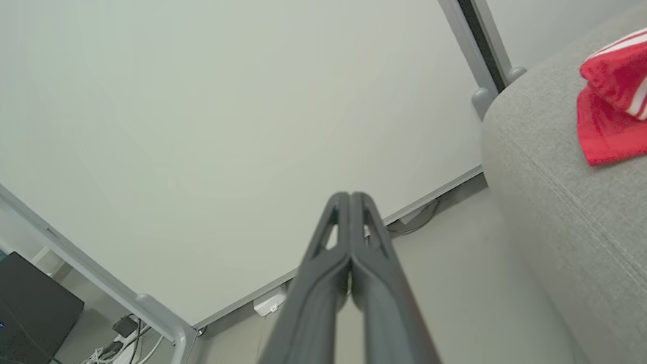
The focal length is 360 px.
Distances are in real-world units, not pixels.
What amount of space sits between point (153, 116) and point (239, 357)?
24.26 inches

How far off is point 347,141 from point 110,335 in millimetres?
1488

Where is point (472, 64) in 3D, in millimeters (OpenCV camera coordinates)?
(290, -229, 679)

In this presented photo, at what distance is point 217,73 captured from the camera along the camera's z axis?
69.0 centimetres

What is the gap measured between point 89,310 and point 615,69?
245.2 centimetres

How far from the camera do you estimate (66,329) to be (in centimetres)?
193.7

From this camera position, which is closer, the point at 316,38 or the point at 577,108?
the point at 577,108

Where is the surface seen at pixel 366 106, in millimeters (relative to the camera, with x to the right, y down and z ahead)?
(87, -151, 719)

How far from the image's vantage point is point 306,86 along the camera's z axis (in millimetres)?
701

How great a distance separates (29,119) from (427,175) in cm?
82.0

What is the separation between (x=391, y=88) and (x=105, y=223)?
0.71m

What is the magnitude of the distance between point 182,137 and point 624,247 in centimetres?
73.3

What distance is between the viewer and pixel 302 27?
2.133ft

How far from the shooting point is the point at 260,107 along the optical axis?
0.72 metres

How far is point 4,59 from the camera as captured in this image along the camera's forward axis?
67.7 cm

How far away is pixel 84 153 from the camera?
2.520 ft

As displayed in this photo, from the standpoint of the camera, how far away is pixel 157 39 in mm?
661

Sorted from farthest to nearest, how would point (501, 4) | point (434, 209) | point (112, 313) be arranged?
point (112, 313) > point (434, 209) > point (501, 4)

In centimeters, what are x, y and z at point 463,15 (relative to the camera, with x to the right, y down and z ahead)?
(25.6, -30.7, 64.0)

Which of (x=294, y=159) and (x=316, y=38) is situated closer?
(x=316, y=38)

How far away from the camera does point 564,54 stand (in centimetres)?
40.1

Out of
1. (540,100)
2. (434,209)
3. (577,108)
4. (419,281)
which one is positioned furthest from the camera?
(434,209)

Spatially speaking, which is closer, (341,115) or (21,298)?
(341,115)
